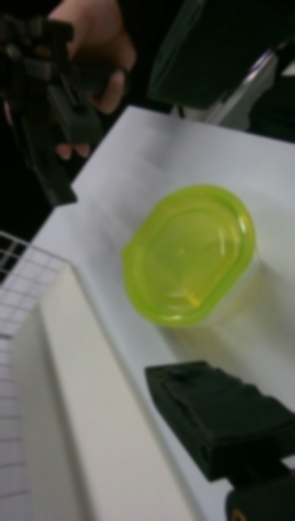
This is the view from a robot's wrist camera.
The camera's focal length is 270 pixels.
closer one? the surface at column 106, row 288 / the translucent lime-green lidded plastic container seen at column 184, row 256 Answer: The translucent lime-green lidded plastic container seen at column 184, row 256
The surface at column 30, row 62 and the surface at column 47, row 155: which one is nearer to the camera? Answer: The surface at column 30, row 62
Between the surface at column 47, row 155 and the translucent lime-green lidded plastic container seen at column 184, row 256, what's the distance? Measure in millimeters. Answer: 155mm
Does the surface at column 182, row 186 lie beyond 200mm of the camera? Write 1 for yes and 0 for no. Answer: 1
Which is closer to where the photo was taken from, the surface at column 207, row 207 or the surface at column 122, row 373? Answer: The surface at column 207, row 207
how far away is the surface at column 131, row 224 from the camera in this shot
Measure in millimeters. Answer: 340mm
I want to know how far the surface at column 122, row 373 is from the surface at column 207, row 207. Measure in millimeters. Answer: 163mm
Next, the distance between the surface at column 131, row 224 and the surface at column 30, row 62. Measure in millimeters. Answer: 189mm
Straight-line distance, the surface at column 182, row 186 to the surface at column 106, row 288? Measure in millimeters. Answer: 150mm
